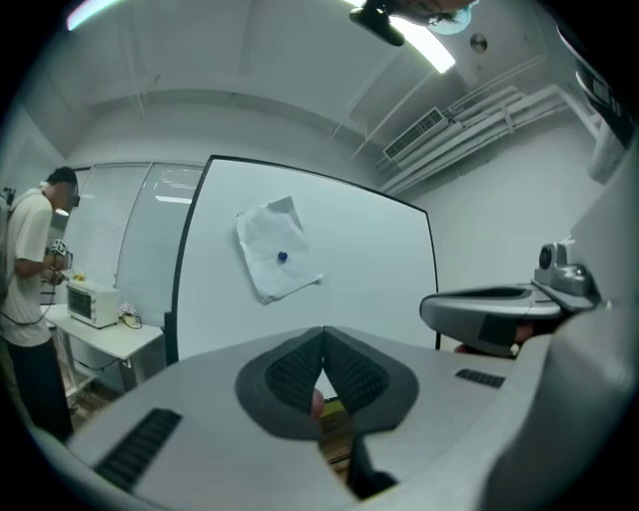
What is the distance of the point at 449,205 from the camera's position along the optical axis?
1559mm

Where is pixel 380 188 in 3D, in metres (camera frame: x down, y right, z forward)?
(-0.963, 0.882, 2.025)

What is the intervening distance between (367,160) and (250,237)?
233.3 cm

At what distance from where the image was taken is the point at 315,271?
48.5cm

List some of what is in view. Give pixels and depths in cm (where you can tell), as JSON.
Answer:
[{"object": "desk", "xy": [109, 339]}, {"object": "whiteboard", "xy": [379, 268], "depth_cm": 58.5}]

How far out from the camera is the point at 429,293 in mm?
684

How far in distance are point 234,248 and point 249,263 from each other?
0.217ft

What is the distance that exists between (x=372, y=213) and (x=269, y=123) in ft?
6.251

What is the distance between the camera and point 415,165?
1572 mm

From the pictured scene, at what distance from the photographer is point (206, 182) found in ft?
1.337

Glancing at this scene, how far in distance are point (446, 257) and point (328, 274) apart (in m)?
1.908

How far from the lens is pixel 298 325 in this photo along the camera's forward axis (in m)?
0.426

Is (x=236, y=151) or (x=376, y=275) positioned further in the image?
(x=236, y=151)

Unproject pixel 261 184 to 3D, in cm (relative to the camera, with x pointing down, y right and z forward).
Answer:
(-24.3, -20.8, 47.9)

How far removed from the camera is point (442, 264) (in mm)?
1624

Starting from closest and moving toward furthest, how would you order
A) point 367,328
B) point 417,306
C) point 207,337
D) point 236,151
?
point 207,337, point 367,328, point 417,306, point 236,151

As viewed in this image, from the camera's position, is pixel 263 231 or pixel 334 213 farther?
pixel 334 213

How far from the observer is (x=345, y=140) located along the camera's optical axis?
1.873m
